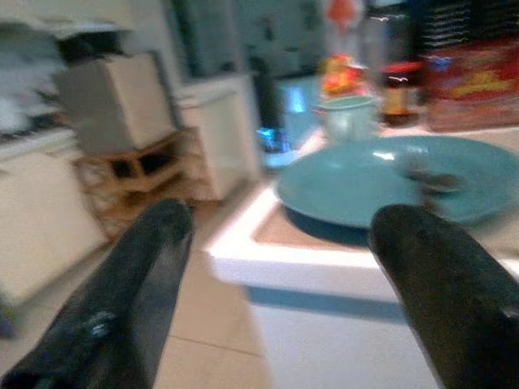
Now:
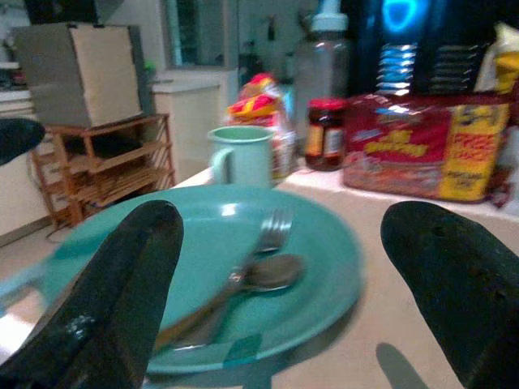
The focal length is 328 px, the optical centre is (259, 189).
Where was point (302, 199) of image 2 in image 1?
[433, 135]
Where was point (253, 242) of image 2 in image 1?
[407, 173]
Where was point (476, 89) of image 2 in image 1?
out of view
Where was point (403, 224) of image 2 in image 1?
on the gripper
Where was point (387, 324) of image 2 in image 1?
out of view
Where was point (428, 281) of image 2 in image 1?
on the gripper
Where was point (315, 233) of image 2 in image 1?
[459, 154]
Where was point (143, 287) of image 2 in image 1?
on the gripper
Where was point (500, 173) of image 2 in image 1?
out of view
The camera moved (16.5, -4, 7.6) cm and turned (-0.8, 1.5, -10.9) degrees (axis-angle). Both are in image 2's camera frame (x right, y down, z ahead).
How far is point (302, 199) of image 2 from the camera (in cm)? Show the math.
In image 1: (433, 135)
Lens distortion: small
Without the rotation = (433, 135) rotated by (0.8, -1.5, 10.9) degrees = (430, 164)
Disparity in x = 430 - 302 = 128 px
Pixels from centre = 430 - 259 = 171 px
Depth = (focal length × move right - pixels from centre × move ahead) / disparity = (328 × 16.5 - 171 × 7.6) / 128 = (5412 - 1299.6) / 128 = 4112.4 / 128 = 32.1 cm
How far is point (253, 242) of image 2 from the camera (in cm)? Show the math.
In image 1: (407, 173)
Lens distortion: small
Without the rotation = (407, 173) rotated by (0.8, -1.5, 10.9) degrees = (398, 196)
Disparity in x = 398 - 253 = 145 px
Pixels from centre = 398 - 259 = 139 px
Depth = (focal length × move right - pixels from centre × move ahead) / disparity = (328 × 16.5 - 139 × 7.6) / 145 = (5412 - 1056.4) / 145 = 4355.6 / 145 = 30.0 cm
